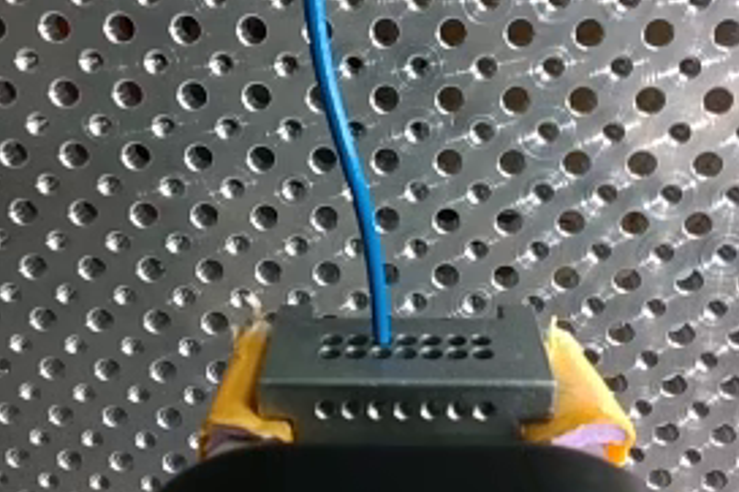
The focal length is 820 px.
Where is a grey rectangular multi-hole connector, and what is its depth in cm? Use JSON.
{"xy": [452, 387], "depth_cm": 11.3}
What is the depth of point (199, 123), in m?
0.26
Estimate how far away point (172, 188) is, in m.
0.27
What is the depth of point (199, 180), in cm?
26.6
